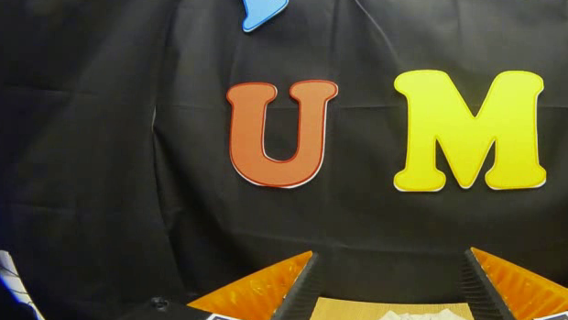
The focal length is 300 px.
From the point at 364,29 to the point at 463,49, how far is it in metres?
0.230

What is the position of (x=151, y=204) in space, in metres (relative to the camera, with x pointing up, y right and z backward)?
(-0.146, -0.398, -0.786)

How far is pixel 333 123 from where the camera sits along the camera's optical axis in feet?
2.049

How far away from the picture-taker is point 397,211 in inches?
22.70

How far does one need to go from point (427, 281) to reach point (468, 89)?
50.1cm

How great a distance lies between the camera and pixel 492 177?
0.484m

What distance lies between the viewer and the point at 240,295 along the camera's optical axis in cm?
10.4

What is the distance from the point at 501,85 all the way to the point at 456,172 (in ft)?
0.778

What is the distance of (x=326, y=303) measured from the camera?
0.641 m

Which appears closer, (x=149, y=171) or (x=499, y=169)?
(x=499, y=169)

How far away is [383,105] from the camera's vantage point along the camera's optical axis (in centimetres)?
57.6

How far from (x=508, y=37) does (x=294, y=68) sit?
507 mm

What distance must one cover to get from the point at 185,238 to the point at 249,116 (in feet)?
1.456

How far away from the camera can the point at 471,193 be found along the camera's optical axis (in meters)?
0.508

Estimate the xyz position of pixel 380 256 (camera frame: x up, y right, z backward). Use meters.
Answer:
(-0.248, 0.198, -0.598)

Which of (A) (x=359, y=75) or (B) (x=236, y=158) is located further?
(B) (x=236, y=158)

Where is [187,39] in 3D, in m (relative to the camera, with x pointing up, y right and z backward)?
(0.368, -0.312, -0.764)

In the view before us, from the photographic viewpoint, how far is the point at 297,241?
2.217ft

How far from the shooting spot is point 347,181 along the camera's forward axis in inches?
24.32

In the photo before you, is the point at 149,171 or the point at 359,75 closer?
the point at 359,75

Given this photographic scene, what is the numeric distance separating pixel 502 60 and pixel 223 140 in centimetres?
69.7
